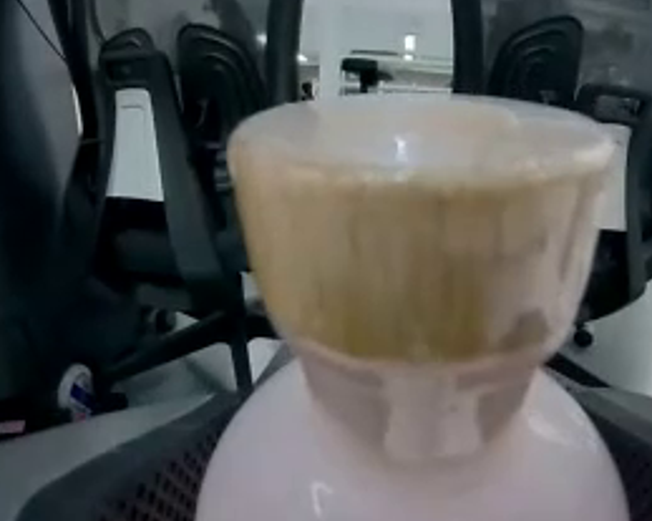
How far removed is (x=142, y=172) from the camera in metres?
0.530

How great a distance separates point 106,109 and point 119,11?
155 millimetres

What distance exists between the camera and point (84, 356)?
2.668 feet

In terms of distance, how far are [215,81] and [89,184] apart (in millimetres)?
298

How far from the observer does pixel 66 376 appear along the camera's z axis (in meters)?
0.743

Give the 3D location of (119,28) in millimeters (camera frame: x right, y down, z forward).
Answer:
(-335, -344, 513)

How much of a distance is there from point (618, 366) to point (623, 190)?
76.1cm

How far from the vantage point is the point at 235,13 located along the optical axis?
465 millimetres

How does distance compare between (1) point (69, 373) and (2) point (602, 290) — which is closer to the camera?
(2) point (602, 290)

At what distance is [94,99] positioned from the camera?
57.6 centimetres

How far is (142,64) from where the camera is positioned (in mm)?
463

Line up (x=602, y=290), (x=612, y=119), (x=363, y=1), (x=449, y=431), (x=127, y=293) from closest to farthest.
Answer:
1. (x=449, y=431)
2. (x=612, y=119)
3. (x=602, y=290)
4. (x=127, y=293)
5. (x=363, y=1)

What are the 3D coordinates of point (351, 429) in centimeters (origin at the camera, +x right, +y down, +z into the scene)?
(0.5, 4.0, 8.8)

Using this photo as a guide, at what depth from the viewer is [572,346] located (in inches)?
39.97

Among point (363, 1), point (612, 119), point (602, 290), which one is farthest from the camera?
point (363, 1)

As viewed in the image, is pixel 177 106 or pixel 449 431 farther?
pixel 177 106

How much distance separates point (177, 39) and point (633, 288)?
0.789 meters

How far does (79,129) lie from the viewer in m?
0.621

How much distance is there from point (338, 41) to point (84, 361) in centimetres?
543.7

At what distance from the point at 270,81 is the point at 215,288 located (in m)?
0.310

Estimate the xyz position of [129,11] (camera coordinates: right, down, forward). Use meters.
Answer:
(-0.313, -0.361, 0.493)

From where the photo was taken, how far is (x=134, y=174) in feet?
1.750
